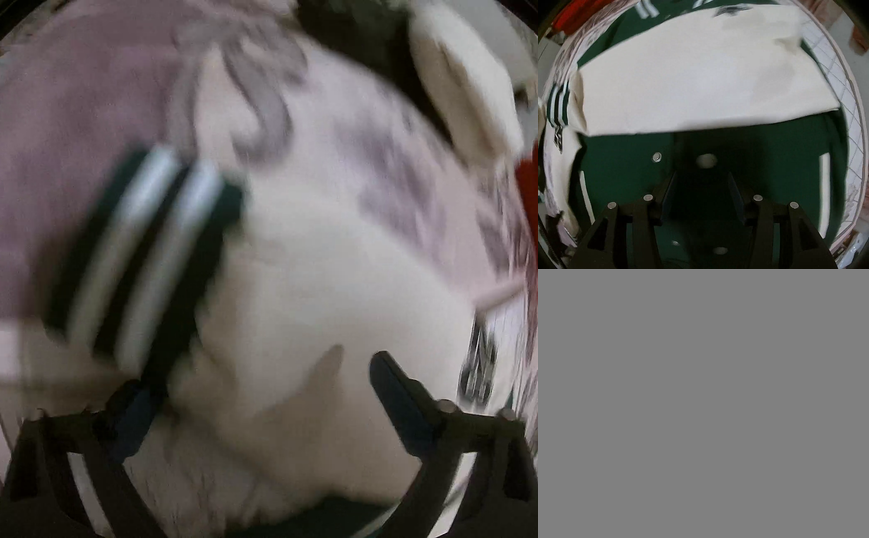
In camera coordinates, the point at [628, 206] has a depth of 64 mm.
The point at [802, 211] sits 52 mm from the camera.
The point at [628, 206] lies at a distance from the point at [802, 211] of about 113 mm.
